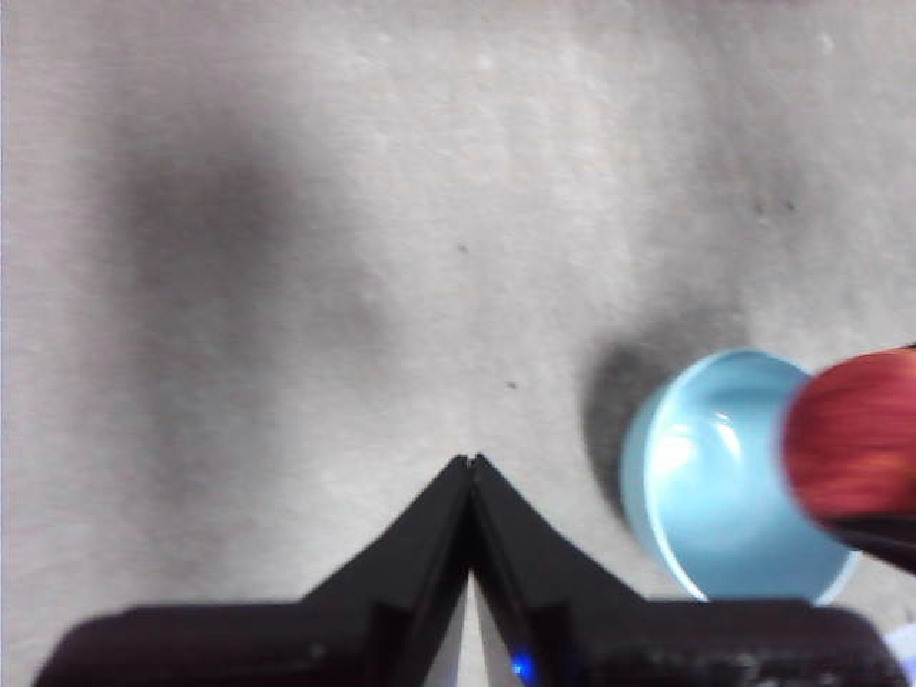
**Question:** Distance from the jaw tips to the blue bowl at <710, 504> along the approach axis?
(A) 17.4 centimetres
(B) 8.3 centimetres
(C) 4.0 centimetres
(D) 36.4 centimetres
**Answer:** A

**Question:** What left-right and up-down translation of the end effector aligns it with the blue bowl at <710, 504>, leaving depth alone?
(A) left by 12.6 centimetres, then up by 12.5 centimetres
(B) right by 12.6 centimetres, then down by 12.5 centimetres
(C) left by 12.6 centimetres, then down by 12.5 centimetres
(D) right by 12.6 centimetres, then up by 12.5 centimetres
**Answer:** B

